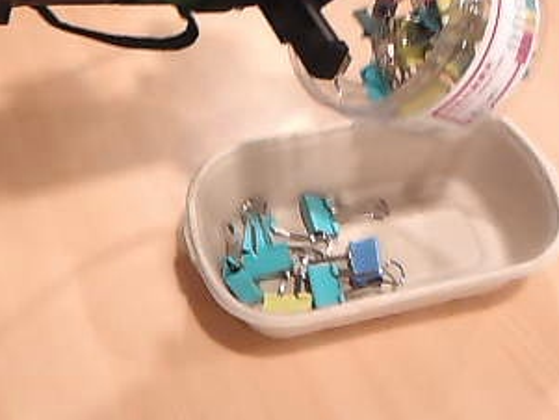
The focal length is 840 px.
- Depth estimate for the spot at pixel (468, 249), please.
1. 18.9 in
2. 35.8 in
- 1. 18.9 in
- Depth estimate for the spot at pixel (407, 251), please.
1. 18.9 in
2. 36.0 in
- 1. 18.9 in
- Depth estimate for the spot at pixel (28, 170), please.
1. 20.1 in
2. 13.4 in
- 1. 20.1 in
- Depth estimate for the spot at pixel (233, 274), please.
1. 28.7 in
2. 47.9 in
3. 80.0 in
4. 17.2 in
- 4. 17.2 in
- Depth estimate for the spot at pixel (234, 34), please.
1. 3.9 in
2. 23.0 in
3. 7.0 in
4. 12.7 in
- 2. 23.0 in
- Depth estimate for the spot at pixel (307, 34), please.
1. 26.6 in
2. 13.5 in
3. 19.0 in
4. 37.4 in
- 2. 13.5 in
